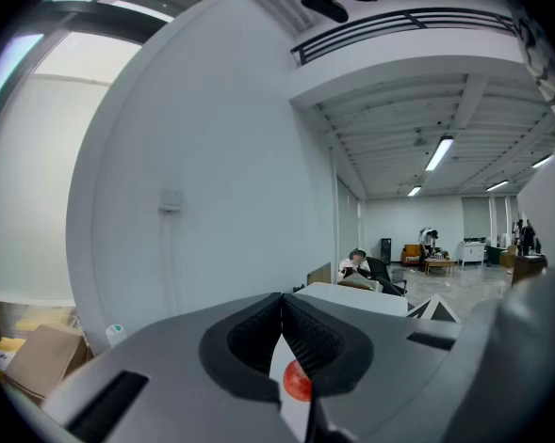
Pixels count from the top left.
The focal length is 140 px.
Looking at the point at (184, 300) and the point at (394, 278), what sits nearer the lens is the point at (184, 300).
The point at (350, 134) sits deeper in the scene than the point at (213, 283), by 1276 mm.
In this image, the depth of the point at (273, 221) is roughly 926 mm.
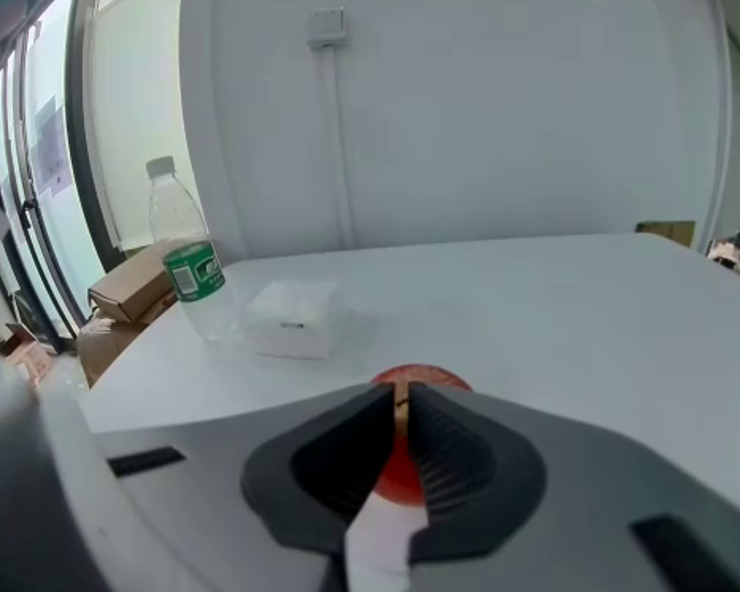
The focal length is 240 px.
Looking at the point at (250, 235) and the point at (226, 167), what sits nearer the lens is the point at (226, 167).
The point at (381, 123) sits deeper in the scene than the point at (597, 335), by 235 mm.
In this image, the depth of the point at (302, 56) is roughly 370 mm.
